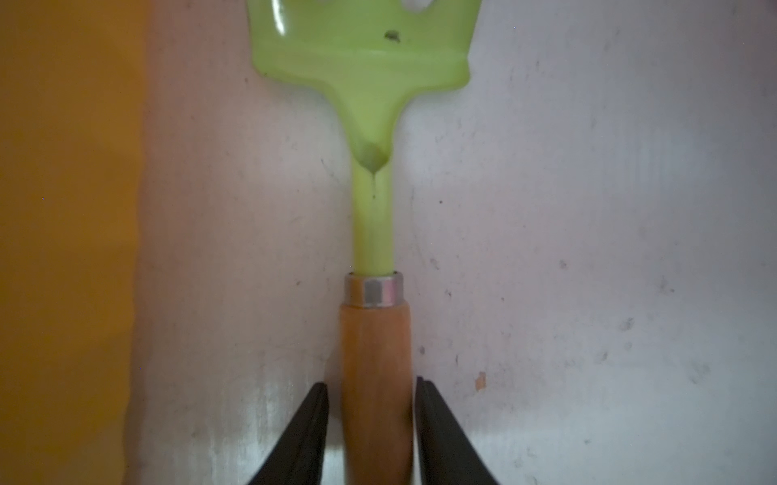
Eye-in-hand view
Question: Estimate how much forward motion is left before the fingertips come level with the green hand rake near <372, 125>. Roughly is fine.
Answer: Roughly 3cm.

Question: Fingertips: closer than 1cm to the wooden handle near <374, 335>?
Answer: Nope.

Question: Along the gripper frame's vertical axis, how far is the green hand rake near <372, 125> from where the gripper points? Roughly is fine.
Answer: Up 8cm.

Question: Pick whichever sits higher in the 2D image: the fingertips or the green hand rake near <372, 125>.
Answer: The green hand rake near <372, 125>.

